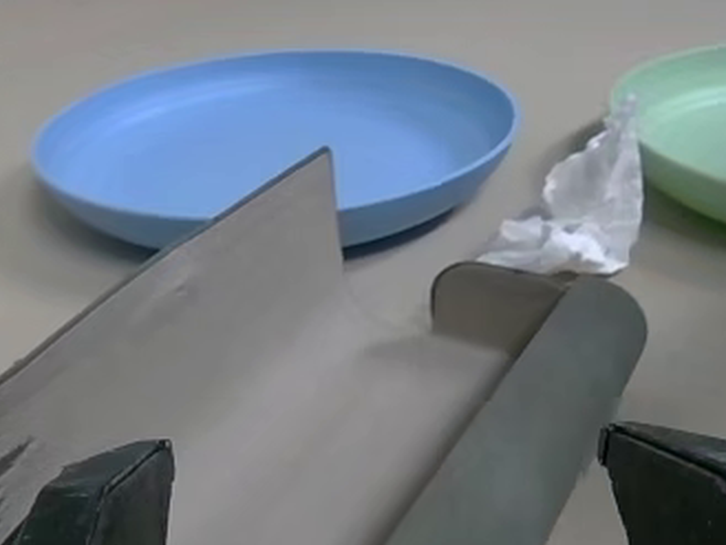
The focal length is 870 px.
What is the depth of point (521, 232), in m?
0.24
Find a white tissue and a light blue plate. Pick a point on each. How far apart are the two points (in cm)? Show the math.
White tissue: pixel (581, 228), depth: about 24.2 cm
Light blue plate: pixel (159, 151), depth: about 35.1 cm
Gap across the image: about 14.3 cm
Depth gap = 35.1 - 24.2 = 10.9 cm
Distance = sqrt(gap across the image^2 + depth gap^2) = sqrt(14.3^2 + 10.9^2) = 18.0 cm
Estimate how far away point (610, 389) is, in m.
0.18
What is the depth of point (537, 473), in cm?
15.6
